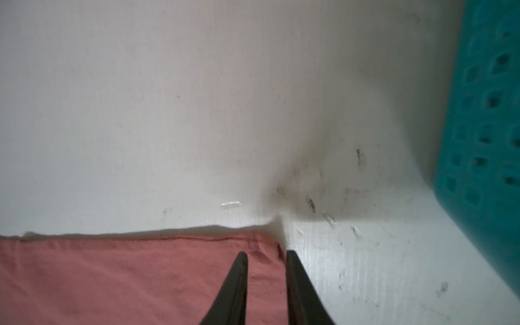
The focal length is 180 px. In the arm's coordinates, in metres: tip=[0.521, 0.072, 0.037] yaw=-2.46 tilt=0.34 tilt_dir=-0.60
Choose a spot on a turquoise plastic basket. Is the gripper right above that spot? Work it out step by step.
Turquoise plastic basket: at (477, 179)
Spot straight below the gripper: (267, 238)
Offset right in the picture ≈ 0.083 m
Offset up in the picture ≈ 0.046 m
Picture right, in the arm's axes = (cos(yaw), sin(yaw)) = (cos(-2.46), sin(-2.46)) = (-0.777, -0.630)
Picture up, in the arm's axes = (-sin(yaw), cos(yaw)) = (0.630, -0.777)
Move = offset right × picture right + offset up × picture up = 0.083 × (-0.777, -0.630) + 0.046 × (0.630, -0.777) = (-0.036, -0.088) m
Target = tip + move = (0.521, 0.072) + (-0.036, -0.088) = (0.485, -0.016) m
Length of the move = √((-0.036)² + (-0.088)²) = 0.095 m
Lined up (within 0.02 m)? 0.095 ≥ 0.02, so no
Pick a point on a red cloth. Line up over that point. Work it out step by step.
Red cloth: at (69, 281)
Spot straight below the gripper: (267, 238)
Offset right in the picture ≈ -0.155 m
Offset up in the picture ≈ -0.045 m
Picture right, in the arm's axes = (cos(yaw), sin(yaw)) = (cos(-2.46), sin(-2.46)) = (-0.777, -0.630)
Picture up, in the arm's axes = (-sin(yaw), cos(yaw)) = (0.630, -0.777)
Move = offset right × picture right + offset up × picture up = -0.155 × (-0.777, -0.630) + (-0.045) × (0.630, -0.777) = (0.092, 0.133) m
Target = tip + move = (0.521, 0.072) + (0.092, 0.133) = (0.613, 0.205) m
Length of the move = √(0.092² + 0.133²) = 0.162 m
Lined up before the move (within 0.02 m)? 0.162 ≥ 0.02, so no
